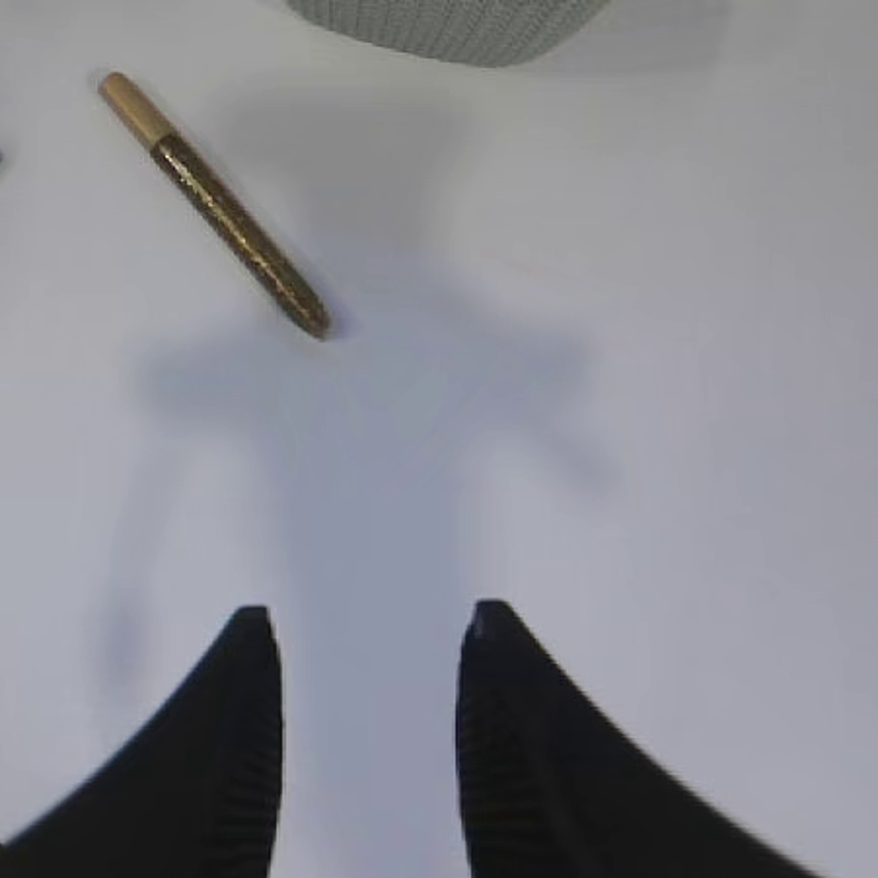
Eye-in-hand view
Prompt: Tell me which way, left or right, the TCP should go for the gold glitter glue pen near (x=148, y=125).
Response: left

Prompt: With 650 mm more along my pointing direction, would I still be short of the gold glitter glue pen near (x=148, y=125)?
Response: nope

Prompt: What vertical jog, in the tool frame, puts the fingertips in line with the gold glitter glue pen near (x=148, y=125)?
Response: up by 28 mm

